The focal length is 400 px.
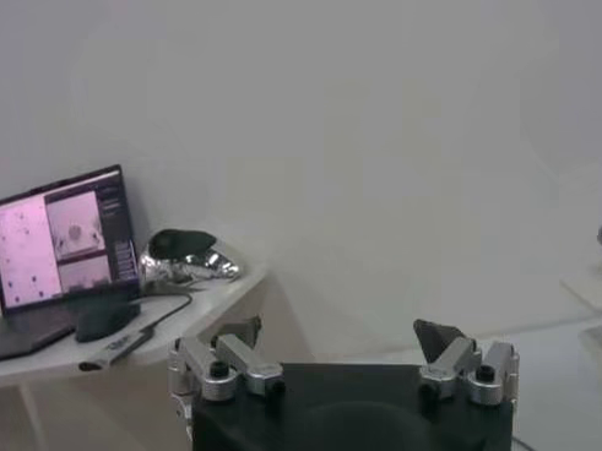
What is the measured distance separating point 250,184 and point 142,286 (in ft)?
0.913

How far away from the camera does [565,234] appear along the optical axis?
0.652 meters

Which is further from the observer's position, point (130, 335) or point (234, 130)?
point (234, 130)

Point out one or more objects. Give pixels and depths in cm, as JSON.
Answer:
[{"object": "laptop", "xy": [54, 240], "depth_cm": 85.9}]

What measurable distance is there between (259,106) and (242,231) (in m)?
0.238

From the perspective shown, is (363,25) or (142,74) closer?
(363,25)

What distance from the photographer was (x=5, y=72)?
87.3cm

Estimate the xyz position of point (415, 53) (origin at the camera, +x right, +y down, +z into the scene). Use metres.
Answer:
(0.193, -0.290, 0.669)

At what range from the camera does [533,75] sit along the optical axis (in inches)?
24.74

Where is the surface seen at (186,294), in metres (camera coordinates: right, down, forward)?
(-0.188, 0.115, 0.680)

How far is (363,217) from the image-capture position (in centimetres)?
73.3

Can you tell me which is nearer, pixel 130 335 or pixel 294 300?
pixel 130 335

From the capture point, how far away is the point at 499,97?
0.646 m

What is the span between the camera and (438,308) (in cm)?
72.2

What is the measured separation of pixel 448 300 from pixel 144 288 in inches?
22.19

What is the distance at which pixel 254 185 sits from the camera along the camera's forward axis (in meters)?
0.775

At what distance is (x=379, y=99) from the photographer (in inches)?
27.37

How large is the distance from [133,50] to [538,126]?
75.2 centimetres
